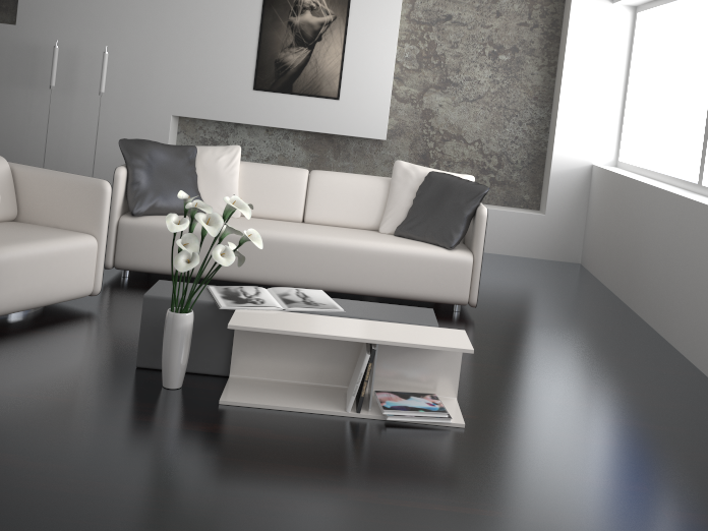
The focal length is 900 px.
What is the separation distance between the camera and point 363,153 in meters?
7.95

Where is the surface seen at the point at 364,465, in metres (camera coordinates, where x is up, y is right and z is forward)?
(-0.68, 0.04, 3.23)

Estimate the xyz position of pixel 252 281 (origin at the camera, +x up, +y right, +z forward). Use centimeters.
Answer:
(-9, -60, 543)

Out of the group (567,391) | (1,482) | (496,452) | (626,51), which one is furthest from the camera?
(626,51)

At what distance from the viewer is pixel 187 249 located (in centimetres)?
350

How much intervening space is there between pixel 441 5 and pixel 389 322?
182 inches

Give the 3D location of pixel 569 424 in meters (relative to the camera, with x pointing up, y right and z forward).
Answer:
(-0.65, 0.90, 3.83)

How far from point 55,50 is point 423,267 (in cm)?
394

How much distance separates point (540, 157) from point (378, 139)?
146 centimetres

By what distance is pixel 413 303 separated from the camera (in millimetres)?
5651

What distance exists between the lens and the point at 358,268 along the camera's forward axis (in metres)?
5.41

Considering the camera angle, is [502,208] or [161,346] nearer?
[161,346]

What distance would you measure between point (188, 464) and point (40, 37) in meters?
5.61

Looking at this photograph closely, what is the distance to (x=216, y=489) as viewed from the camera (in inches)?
116

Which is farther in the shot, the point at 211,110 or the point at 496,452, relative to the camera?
the point at 211,110

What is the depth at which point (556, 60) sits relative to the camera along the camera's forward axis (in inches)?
304

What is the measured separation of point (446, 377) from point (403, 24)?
4602 mm

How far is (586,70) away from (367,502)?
17.9 feet

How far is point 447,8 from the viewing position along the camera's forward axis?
7680 millimetres

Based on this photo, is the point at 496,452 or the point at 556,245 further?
the point at 556,245

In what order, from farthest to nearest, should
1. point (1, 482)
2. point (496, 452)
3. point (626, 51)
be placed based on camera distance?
point (626, 51) > point (496, 452) > point (1, 482)

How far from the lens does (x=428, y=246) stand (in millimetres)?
5460

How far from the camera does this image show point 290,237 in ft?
17.6
